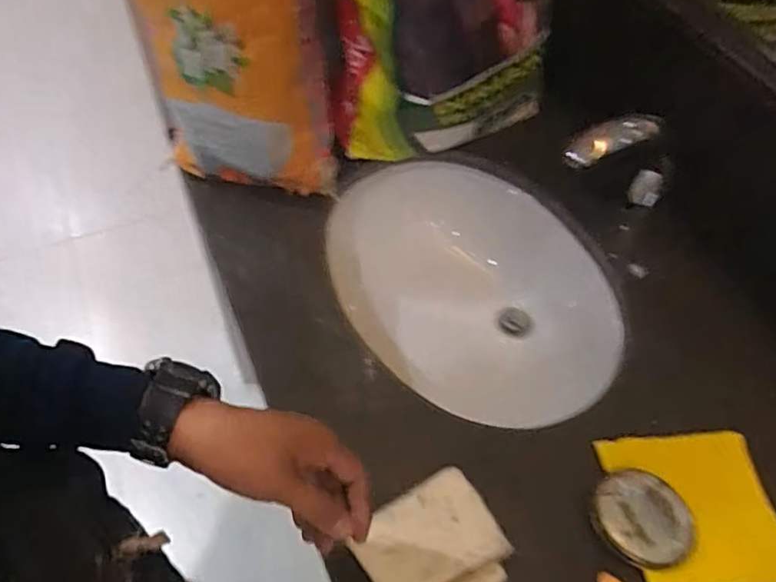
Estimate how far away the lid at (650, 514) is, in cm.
57.4
